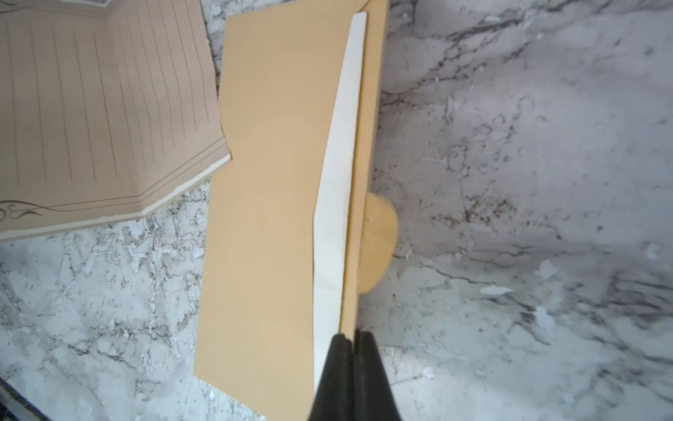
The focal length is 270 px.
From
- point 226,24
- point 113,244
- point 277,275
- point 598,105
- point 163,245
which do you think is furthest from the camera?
point 113,244

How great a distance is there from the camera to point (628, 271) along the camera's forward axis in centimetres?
10.0

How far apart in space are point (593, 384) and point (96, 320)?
1.050 ft

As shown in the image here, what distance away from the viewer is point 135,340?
0.207 metres

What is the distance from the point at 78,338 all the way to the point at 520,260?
0.329 m

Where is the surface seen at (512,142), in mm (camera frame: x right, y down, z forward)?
(78, -28, 114)

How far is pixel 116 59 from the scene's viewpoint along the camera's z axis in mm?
223

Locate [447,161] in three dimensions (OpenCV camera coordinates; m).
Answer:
(0.053, -0.022, 0.125)

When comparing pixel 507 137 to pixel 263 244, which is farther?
pixel 263 244

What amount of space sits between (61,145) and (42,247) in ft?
0.430

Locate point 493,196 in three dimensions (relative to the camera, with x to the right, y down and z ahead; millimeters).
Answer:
(71, -6, 117)

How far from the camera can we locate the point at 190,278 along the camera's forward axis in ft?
0.611

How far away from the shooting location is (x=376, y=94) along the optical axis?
12.2 cm

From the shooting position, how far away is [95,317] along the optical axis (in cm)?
22.7

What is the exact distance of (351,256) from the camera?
124mm

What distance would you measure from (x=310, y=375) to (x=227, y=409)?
0.241 ft

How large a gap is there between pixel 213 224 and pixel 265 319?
66 mm

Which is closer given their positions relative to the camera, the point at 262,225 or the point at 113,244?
the point at 262,225

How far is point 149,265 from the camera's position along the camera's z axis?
0.665ft

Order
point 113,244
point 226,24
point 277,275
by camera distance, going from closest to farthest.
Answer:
point 277,275
point 226,24
point 113,244

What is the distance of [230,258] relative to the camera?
0.542 ft

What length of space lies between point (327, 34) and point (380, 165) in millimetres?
70

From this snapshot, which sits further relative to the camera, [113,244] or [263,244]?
[113,244]
